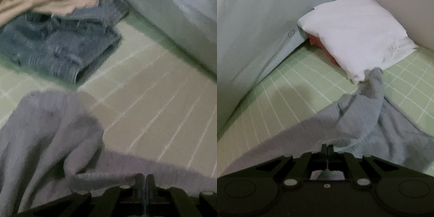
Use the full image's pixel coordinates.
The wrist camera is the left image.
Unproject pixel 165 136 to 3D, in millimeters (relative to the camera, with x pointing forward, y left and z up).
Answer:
(260, -79, -38)

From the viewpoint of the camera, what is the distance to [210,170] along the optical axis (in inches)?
9.18

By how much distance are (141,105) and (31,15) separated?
25.1 cm

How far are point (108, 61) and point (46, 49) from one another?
0.370 ft

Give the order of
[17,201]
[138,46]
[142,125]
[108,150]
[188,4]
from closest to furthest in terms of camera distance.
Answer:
[17,201], [108,150], [142,125], [188,4], [138,46]

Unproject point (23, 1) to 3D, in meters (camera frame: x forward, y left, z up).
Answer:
(0.287, 0.160, 0.193)

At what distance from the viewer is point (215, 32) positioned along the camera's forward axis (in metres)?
0.307

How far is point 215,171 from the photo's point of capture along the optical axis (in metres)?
0.233

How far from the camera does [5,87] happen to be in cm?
27.4

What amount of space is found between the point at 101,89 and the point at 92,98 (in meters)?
0.024

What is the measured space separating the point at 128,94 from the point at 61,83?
104 millimetres

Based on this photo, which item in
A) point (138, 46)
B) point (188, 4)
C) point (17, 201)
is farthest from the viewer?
point (138, 46)

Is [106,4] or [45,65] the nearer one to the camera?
[45,65]

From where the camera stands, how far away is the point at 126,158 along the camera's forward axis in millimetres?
222

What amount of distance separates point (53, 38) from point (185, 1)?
251 millimetres

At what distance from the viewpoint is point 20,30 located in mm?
286

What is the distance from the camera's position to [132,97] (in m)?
0.297

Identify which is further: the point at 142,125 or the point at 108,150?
the point at 142,125

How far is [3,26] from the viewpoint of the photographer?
28.3cm

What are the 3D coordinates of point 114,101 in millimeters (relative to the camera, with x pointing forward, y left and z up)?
(285, -8, 10)

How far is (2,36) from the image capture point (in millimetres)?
286

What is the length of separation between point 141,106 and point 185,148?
3.55 inches

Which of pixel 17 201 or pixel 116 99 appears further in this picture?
pixel 116 99
